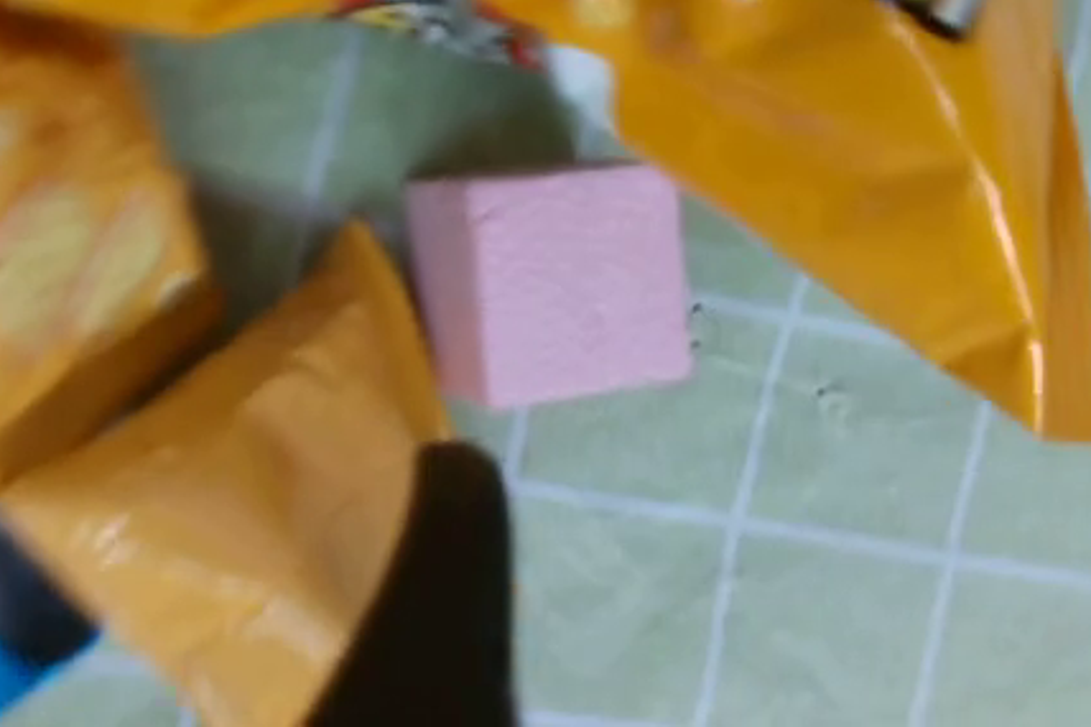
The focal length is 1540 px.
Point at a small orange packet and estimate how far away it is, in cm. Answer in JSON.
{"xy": [228, 529], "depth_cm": 23.2}
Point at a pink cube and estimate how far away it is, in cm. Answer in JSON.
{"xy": [551, 274], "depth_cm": 25.2}
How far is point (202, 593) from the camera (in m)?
0.235
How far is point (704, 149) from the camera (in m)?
0.223
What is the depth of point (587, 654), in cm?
29.1
